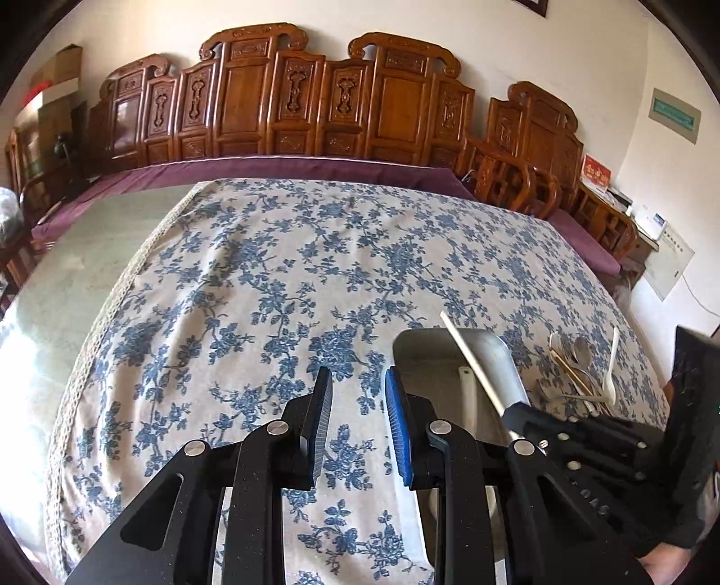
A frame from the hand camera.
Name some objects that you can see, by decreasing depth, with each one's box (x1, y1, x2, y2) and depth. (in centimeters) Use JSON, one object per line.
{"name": "purple seat cushion", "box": [32, 156, 475, 242], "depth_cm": 102.8}
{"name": "carved wooden sofa", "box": [486, 81, 638, 274], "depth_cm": 101.3}
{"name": "purple seat cushion", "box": [548, 209, 621, 276], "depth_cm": 94.5}
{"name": "metal spoon", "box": [573, 337, 592, 370], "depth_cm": 32.2}
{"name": "blue floral tablecloth", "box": [45, 180, 668, 585], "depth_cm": 29.6}
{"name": "gray metal tray", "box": [393, 328, 529, 562], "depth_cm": 27.8}
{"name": "white plastic spoon", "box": [458, 366, 478, 438], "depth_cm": 26.8}

